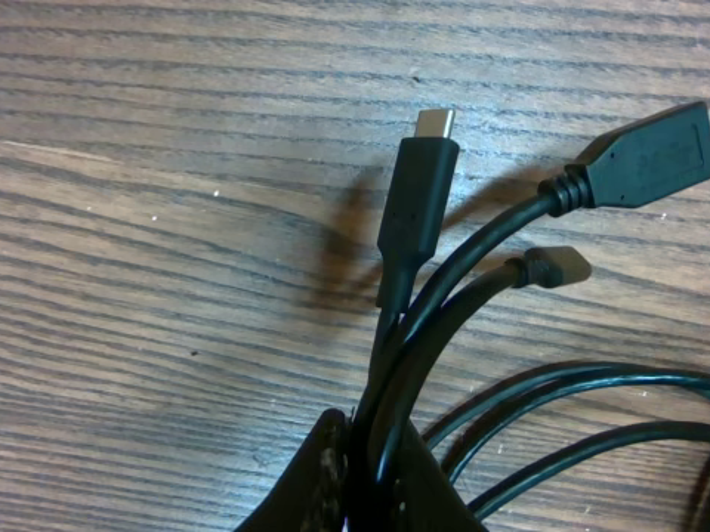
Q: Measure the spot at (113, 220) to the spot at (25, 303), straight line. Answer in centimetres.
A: 3.6 centimeters
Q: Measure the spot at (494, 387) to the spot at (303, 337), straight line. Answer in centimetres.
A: 6.0 centimeters
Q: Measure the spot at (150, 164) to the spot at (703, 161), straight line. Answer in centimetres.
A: 15.2 centimeters
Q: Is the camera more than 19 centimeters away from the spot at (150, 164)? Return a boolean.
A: False
